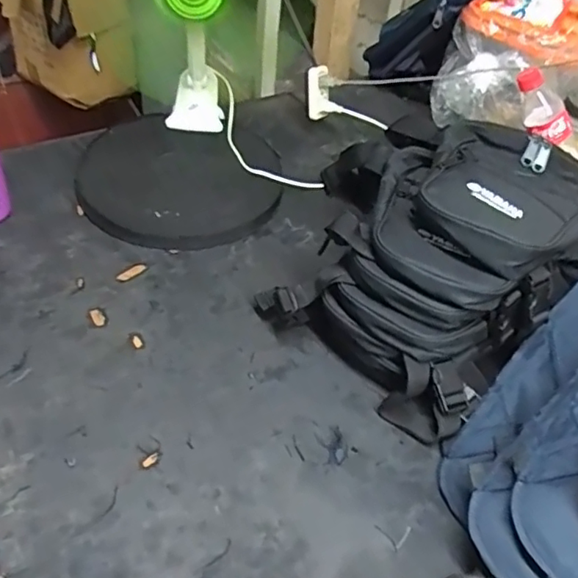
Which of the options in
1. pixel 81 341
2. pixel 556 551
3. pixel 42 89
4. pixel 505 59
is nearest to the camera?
pixel 556 551

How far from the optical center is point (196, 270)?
2.350ft

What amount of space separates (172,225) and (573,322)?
0.491 meters

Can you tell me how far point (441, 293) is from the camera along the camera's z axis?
544 mm

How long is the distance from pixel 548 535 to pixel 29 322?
0.527 meters

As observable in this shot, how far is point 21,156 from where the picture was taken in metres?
0.836

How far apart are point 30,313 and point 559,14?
831 mm

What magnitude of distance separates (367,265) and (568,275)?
0.903 feet

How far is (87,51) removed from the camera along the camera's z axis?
1.178 m

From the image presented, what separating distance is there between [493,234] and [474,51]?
483 millimetres

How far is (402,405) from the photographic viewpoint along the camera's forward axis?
580 mm

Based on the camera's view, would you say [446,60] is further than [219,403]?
Yes

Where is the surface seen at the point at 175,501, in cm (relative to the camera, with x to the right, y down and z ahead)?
(-9.7, 18.2, 50.3)

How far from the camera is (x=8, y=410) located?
0.548 meters

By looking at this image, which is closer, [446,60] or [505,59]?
[505,59]

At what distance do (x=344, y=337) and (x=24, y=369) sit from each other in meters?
0.323

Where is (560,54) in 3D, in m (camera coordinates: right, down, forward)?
(0.386, -0.332, 0.806)

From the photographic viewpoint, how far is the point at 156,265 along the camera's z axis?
0.713m

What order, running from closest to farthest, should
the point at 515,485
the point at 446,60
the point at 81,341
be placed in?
the point at 515,485, the point at 81,341, the point at 446,60

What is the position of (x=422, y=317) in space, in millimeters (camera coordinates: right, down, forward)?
(129, 28, 556)

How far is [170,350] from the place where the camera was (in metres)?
0.618

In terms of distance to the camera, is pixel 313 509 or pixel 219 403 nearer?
pixel 313 509

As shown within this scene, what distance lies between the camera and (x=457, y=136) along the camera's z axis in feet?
2.269
